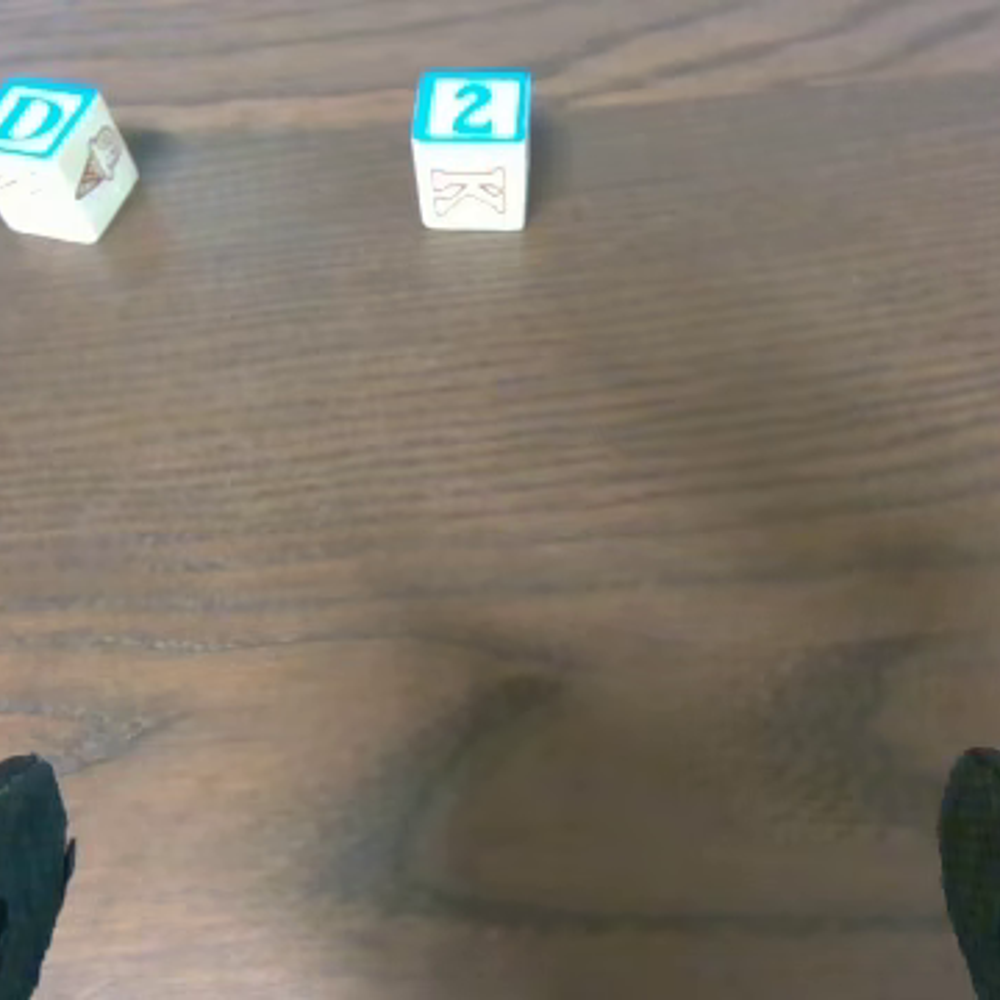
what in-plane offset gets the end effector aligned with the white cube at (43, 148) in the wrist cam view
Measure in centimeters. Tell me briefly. Approximately 12 cm to the left and 6 cm up.
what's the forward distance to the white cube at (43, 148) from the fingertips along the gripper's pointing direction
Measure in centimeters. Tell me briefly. That'd be 18 cm.
